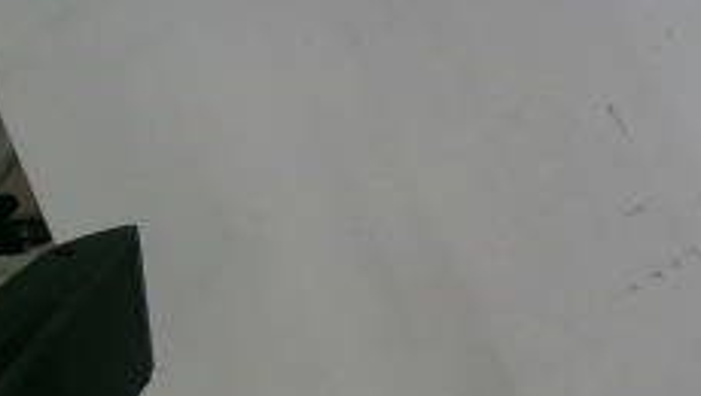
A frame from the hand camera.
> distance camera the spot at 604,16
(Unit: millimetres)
285
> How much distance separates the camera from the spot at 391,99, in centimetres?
28.8
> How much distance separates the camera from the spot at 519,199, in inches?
10.8
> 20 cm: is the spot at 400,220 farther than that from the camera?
Yes
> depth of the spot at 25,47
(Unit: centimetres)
31.1
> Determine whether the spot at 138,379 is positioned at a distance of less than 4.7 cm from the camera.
No
